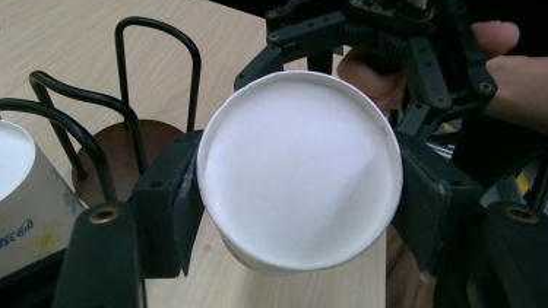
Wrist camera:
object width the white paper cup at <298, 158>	5.1 centimeters
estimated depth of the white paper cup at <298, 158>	8.3 centimeters
